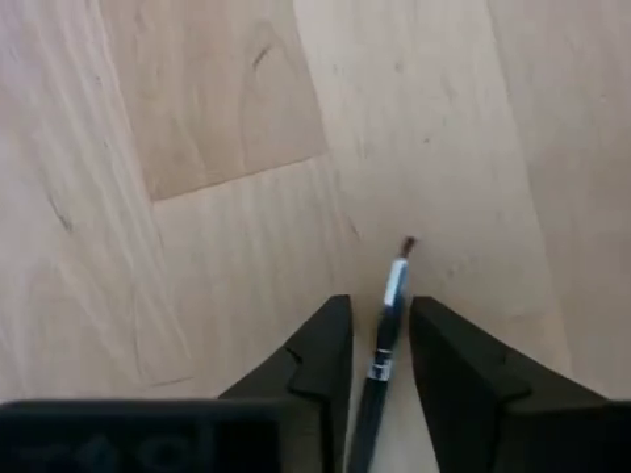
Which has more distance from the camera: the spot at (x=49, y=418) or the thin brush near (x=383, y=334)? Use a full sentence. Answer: Measured from the camera, the farther of the thin brush near (x=383, y=334) and the spot at (x=49, y=418) is the thin brush near (x=383, y=334).
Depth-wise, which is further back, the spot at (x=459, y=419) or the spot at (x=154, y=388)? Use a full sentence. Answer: Of the pair the spot at (x=459, y=419) and the spot at (x=154, y=388), the one farther out is the spot at (x=154, y=388).
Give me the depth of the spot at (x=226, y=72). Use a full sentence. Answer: Along the camera's viewing axis, the spot at (x=226, y=72) is 81mm out.
